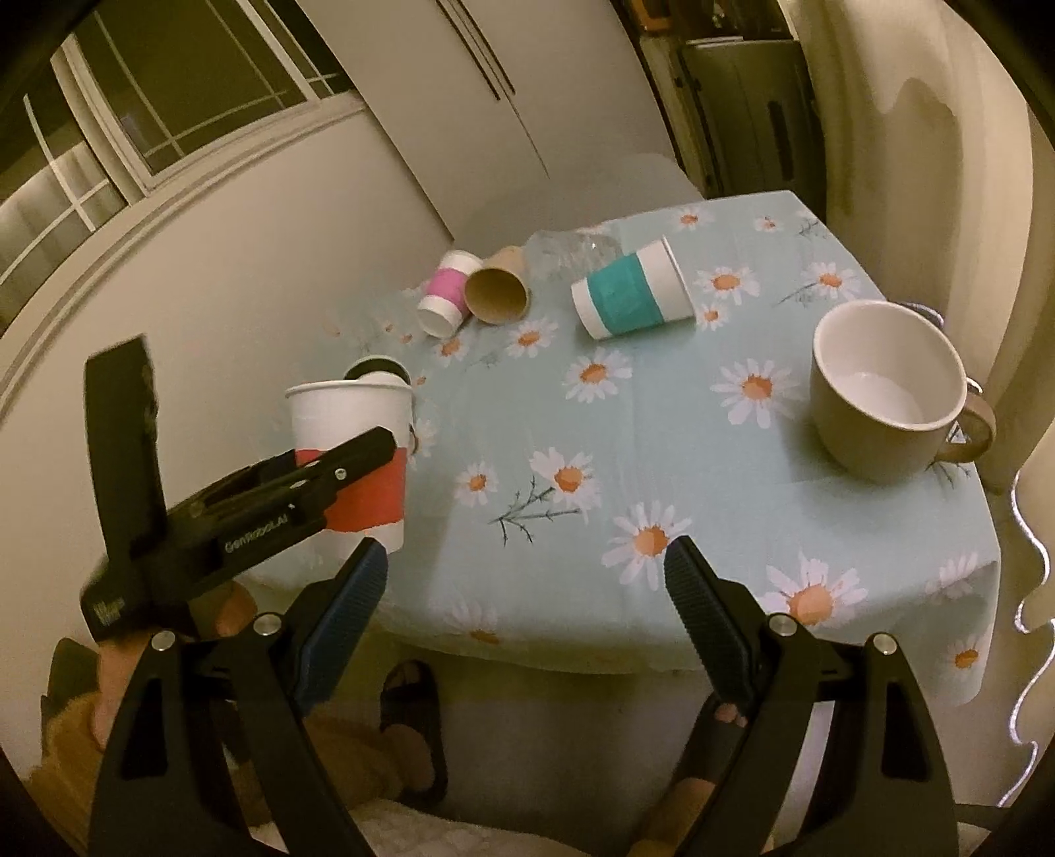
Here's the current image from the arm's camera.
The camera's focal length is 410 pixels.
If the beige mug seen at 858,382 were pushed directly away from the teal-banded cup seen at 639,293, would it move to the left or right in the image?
right

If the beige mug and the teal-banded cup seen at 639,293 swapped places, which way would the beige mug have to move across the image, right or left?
left

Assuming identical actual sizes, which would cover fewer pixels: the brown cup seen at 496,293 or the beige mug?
the brown cup

